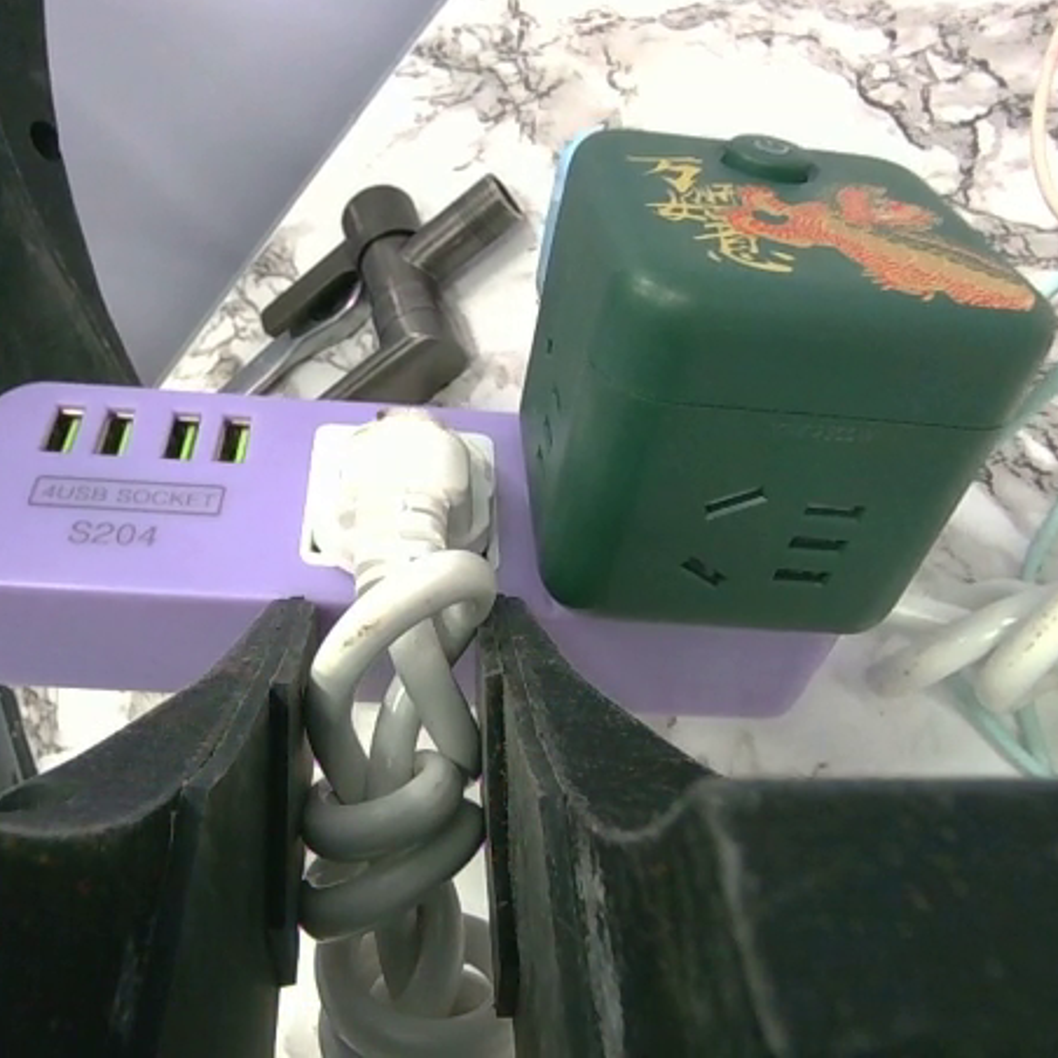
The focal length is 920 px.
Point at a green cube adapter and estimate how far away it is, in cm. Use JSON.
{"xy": [785, 354], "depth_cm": 10.9}
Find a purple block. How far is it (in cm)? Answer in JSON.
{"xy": [92, 567], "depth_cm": 14.6}
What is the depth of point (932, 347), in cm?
10.6
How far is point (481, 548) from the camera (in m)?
0.149
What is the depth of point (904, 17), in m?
0.266
